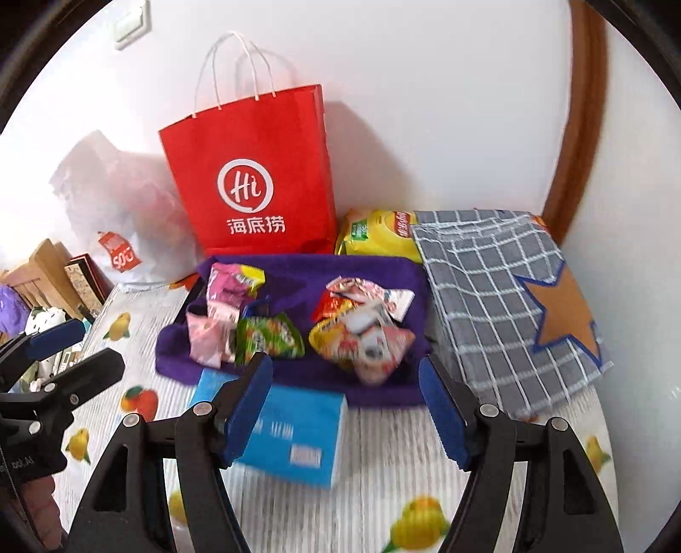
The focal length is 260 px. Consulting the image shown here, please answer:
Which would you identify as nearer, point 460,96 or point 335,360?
point 335,360

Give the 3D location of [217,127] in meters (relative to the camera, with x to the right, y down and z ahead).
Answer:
(-0.158, -0.200, 0.251)

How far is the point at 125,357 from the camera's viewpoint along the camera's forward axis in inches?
12.01

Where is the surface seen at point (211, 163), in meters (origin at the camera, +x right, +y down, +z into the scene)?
(-0.179, -0.169, 0.288)

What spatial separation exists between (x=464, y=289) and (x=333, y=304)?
0.174 m

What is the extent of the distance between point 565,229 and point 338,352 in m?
0.538

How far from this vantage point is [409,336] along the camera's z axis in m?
0.270

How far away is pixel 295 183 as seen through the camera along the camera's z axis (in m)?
0.313

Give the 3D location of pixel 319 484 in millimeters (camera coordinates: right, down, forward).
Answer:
(-21, 157, 168)

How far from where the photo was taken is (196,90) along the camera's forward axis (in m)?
0.282

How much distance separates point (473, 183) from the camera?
41.8 cm

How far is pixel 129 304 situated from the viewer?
1.264 ft

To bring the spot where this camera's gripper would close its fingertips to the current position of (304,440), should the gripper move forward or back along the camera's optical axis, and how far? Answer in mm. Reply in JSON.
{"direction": "forward", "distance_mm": 62}

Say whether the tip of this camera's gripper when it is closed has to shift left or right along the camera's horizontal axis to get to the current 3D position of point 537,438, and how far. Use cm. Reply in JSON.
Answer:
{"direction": "right", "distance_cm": 6.3}

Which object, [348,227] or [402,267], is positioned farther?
[348,227]

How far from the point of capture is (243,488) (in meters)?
0.199

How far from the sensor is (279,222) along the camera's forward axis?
35.9cm

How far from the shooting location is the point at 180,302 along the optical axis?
1.261 feet

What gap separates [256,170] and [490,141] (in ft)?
1.277

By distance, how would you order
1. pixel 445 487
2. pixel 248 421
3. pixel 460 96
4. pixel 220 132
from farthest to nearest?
pixel 460 96, pixel 220 132, pixel 445 487, pixel 248 421

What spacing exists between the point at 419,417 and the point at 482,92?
1.583ft

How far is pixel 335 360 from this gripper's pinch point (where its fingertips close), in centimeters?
13.8

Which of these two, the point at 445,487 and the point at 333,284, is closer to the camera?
the point at 445,487

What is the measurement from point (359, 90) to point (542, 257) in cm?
38.9

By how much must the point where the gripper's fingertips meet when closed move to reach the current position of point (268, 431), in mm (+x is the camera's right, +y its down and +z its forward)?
(-68, 86, 66)

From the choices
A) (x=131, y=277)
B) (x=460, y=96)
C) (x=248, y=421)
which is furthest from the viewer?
(x=131, y=277)

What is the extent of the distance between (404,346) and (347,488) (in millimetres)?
160
